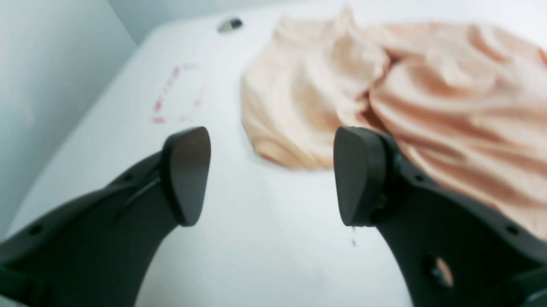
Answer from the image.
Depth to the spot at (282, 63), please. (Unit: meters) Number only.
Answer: 0.393
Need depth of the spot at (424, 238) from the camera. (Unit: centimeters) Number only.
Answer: 6.8
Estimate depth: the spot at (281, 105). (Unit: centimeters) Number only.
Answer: 30.0
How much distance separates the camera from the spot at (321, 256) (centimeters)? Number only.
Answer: 20.2
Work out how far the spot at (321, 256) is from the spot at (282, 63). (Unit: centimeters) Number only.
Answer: 31.2
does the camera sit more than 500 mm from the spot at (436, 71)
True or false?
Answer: False
